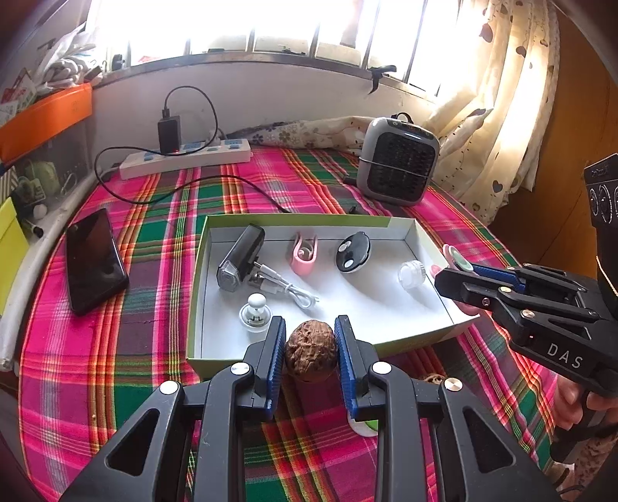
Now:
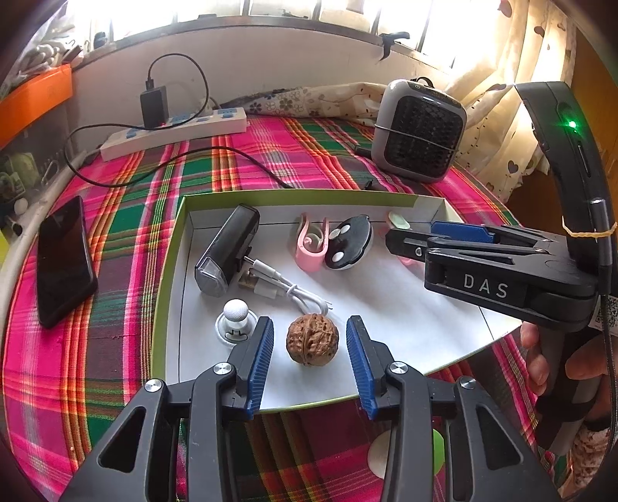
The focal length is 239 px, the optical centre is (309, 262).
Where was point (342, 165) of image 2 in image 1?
[331, 192]
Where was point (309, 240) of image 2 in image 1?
[302, 252]
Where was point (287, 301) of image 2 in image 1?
[285, 295]
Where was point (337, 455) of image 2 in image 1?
[322, 411]
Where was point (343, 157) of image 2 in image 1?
[333, 186]
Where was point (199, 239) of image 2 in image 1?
[216, 250]
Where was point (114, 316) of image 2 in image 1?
[145, 306]
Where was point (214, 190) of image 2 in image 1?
[226, 212]
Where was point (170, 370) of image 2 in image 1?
[197, 340]
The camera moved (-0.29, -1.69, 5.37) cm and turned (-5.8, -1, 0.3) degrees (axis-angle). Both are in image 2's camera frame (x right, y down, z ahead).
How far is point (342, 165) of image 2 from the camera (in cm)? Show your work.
Match in image 1: (331, 192)
Lens distortion: too large to triangulate
Estimated depth ~ 28.8 cm
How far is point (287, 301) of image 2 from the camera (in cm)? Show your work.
Match in image 1: (285, 295)
Lens distortion: small
Corrected for the turn = (285, 295) rotated by (5.8, 1, -0.3) degrees = (290, 271)
Disparity in y = 271 - 301 = -30 px
Pixels from centre = 271 - 262 = 9 px
Depth = (focal length * move down - pixels from centre * move ahead) / disparity = (239 * (-1.69) - 9 * 5.37) / (-30) = (-403.91 - 48.33) / (-30) = -452.24 / (-30) = 15.1 cm
